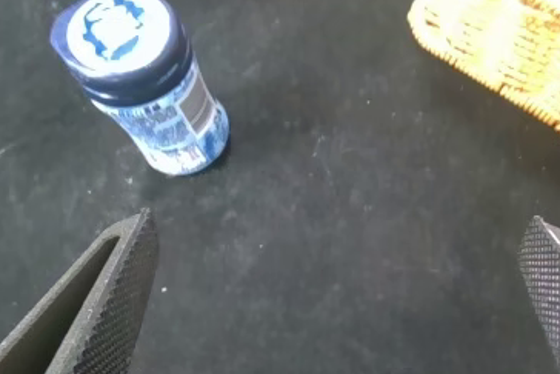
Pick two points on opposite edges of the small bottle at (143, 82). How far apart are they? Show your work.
Real size: about 4.5 cm
Edges: (103, 112), (191, 48)
Apparent size = sqrt((191 - 103)^2 + (112 - 48)^2) = 109 px
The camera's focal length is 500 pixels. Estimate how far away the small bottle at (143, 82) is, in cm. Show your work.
Depth = focal length * real size / apparent size = 500 * 4.5 / 109 = 20.6 cm
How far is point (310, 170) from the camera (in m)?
0.255
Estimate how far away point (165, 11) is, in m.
0.199
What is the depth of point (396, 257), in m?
0.237
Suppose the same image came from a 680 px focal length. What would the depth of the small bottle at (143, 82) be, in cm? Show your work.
Depth = focal length * real size / apparent size = 680 * 4.5 / 109 = 28.1 cm
